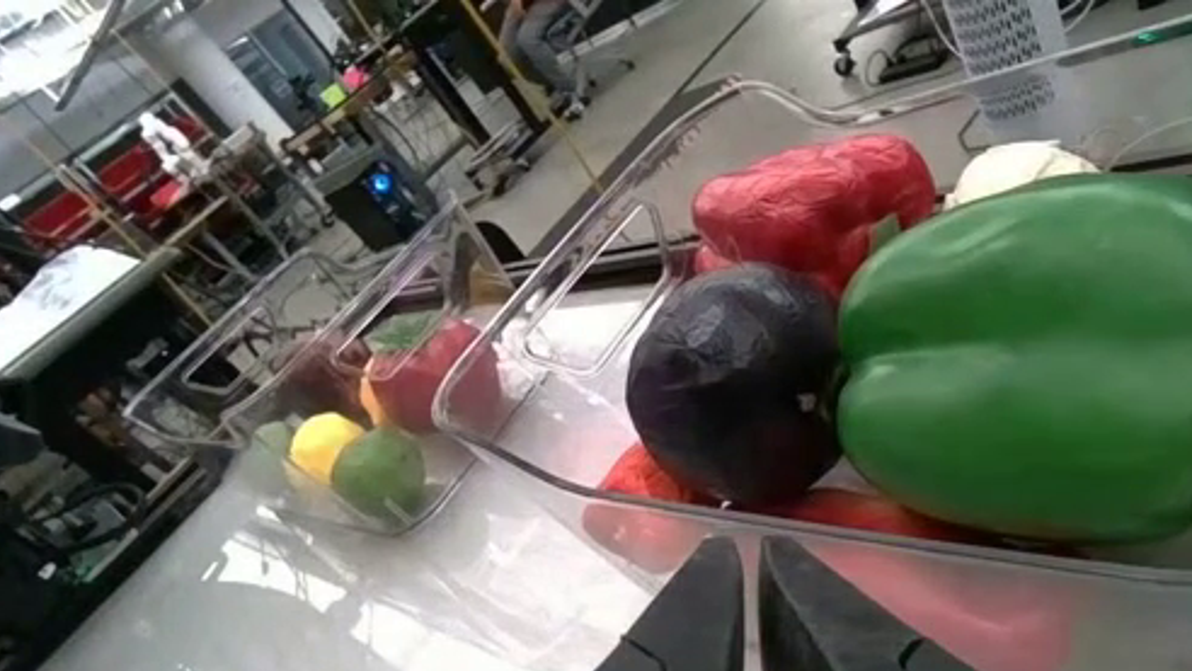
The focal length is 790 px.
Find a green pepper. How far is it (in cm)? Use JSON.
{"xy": [1052, 364], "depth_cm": 14.8}
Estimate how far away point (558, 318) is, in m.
0.500
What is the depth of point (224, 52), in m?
3.901
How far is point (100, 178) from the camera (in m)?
3.601
